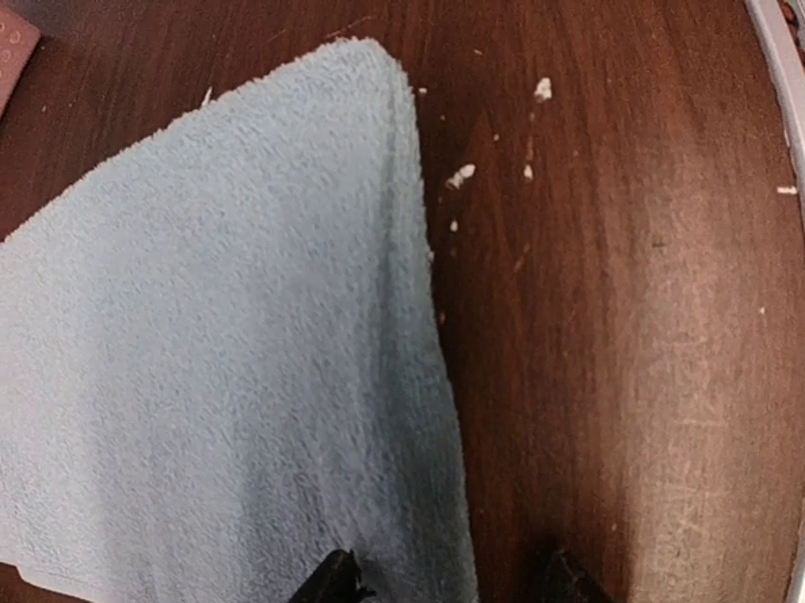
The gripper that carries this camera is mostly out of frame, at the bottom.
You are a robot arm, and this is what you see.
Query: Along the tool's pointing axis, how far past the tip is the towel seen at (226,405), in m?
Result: Something like 0.034 m.
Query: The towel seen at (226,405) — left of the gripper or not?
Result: Yes
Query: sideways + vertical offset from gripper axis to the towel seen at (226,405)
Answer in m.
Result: Move 0.061 m left and 0.022 m up.
